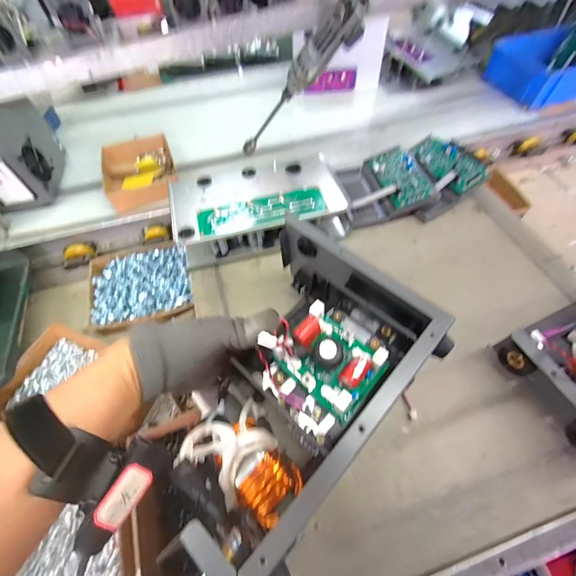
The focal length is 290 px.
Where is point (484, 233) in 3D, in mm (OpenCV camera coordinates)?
(349, -97, 519)

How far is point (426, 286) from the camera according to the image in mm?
507

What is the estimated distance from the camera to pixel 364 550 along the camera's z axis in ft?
0.98

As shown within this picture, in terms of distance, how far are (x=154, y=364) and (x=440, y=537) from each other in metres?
0.34

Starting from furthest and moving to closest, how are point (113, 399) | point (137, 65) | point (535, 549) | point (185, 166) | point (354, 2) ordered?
point (185, 166)
point (137, 65)
point (354, 2)
point (535, 549)
point (113, 399)

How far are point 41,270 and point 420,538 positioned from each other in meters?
0.73

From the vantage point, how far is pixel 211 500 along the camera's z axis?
0.743 feet

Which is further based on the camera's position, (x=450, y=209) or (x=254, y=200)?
(x=450, y=209)

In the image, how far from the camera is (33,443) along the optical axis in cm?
17.4

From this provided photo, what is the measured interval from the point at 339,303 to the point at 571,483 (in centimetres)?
32.5

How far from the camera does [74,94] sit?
87.7 cm

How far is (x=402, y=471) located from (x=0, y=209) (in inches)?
31.80

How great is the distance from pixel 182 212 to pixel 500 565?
0.58 metres

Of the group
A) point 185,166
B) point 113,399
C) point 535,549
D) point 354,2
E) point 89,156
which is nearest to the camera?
point 113,399

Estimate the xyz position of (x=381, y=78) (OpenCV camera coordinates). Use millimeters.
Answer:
(253, -566, 790)

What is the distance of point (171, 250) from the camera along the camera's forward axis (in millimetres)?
557

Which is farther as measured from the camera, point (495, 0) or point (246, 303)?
point (495, 0)

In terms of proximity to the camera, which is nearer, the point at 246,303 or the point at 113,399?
the point at 113,399

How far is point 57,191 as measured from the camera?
0.60 metres

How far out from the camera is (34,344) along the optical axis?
0.49 m

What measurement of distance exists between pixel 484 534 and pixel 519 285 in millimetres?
357

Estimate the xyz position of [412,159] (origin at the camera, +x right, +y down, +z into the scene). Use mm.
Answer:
(232, -241, 546)

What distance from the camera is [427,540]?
29.9 centimetres
